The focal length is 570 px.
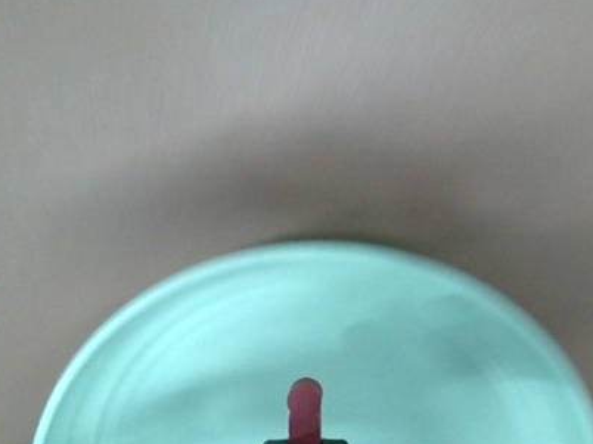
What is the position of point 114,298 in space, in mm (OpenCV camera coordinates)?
(-63, 27, 204)

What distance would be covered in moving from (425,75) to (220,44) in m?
0.07

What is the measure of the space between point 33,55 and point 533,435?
8.27 inches

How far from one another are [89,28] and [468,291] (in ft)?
0.47

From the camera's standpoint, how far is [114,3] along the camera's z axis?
0.615 feet

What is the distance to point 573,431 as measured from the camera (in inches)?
7.21

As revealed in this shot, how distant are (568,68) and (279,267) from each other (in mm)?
115

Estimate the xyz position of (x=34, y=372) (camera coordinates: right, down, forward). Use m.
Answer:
(-0.094, 0.054, 0.210)

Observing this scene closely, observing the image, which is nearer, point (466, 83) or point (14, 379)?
point (466, 83)

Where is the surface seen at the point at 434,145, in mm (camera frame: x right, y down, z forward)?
(46, -26, 190)

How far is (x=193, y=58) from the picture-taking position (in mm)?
189

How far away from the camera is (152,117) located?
193mm

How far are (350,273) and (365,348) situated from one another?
0.03 meters

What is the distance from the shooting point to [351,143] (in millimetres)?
191

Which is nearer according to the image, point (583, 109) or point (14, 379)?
point (583, 109)

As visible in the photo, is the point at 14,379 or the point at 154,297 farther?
the point at 14,379

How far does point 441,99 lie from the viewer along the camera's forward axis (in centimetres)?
18.8

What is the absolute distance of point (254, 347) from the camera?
19.5 cm

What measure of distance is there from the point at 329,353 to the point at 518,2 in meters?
0.13

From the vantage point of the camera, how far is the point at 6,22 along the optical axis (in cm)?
19.0

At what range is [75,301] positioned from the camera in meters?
0.20
